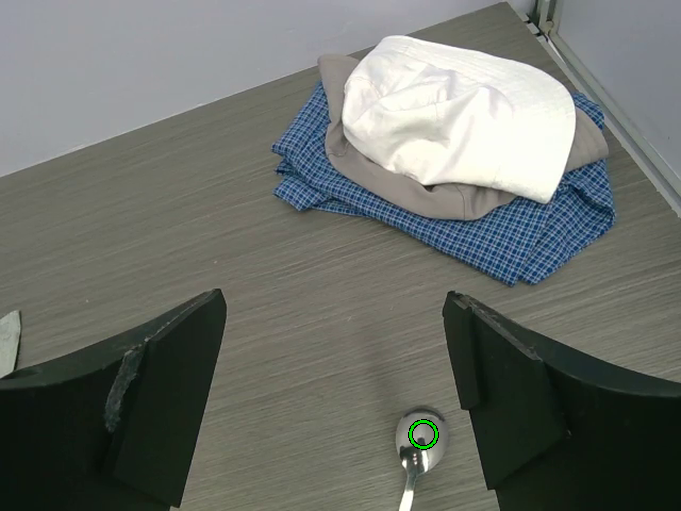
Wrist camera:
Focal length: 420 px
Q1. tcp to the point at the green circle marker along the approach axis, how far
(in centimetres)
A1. 1.3

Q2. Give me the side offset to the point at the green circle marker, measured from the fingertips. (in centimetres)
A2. 6.3 to the right

